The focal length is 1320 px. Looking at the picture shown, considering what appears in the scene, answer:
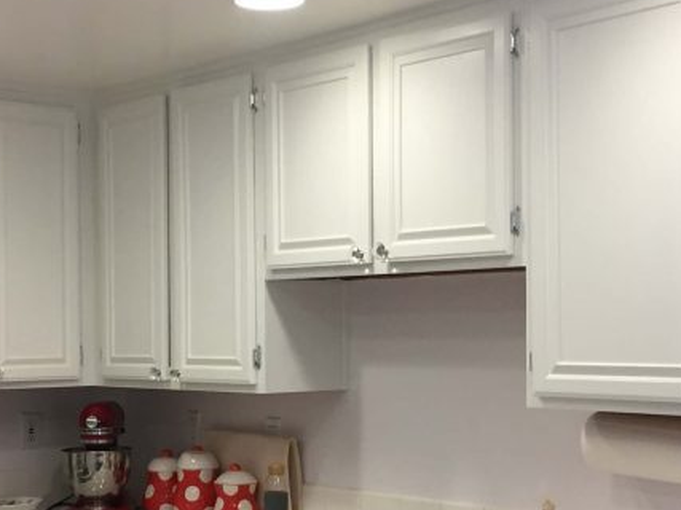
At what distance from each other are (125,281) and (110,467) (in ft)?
2.01

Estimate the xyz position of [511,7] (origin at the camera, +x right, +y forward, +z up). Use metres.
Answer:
(0.37, 2.91, 0.53)

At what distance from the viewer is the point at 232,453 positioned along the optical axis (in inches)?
162

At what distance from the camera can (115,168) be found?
406 centimetres

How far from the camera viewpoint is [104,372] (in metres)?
4.09

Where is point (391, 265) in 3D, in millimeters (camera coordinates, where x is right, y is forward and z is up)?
(121, 3181, -26)

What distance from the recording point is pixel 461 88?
118 inches

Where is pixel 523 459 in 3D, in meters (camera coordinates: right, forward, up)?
(0.45, 3.27, -0.51)

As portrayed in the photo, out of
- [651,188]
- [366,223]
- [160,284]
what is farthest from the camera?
[160,284]

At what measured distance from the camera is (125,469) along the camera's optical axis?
4.20 m

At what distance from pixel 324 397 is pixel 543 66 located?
1.36 meters

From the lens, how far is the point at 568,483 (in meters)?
3.16

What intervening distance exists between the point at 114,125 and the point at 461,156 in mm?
1453

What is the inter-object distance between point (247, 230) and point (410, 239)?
2.09ft

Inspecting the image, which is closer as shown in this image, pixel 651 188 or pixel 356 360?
pixel 651 188

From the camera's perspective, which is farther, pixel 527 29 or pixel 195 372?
pixel 195 372

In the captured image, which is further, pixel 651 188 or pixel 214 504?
pixel 214 504

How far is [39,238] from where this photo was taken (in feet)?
13.1

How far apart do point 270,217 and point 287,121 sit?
0.26m

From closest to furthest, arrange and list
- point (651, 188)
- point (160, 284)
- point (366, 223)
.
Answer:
point (651, 188) → point (366, 223) → point (160, 284)

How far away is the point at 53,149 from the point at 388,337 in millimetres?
1222

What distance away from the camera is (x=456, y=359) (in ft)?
11.3

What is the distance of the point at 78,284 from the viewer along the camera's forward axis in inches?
161
